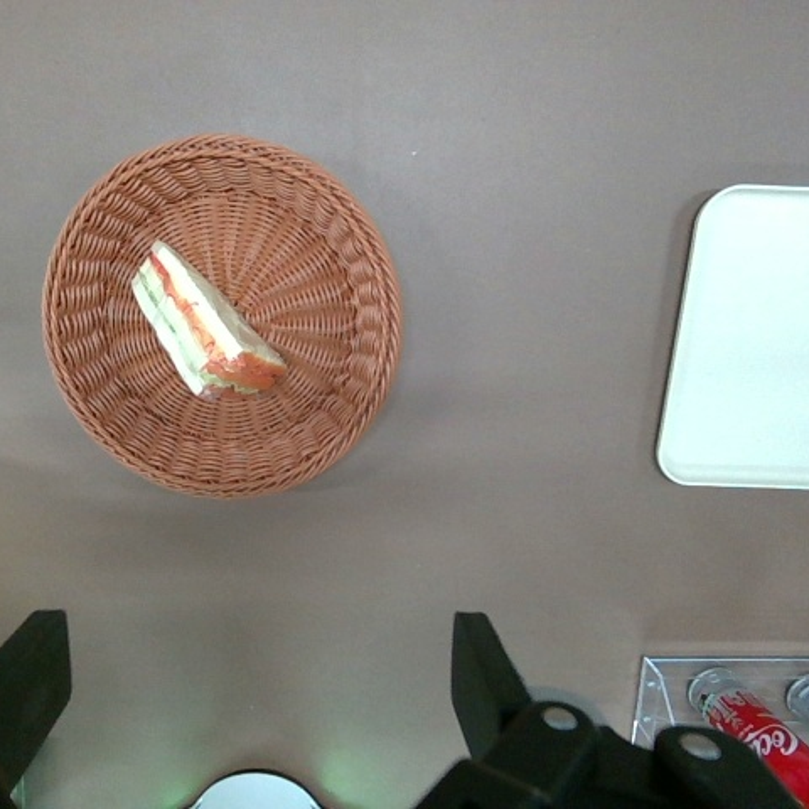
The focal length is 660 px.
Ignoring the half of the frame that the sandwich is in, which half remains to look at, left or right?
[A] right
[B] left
[A]
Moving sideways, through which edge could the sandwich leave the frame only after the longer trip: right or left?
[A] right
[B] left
[A]
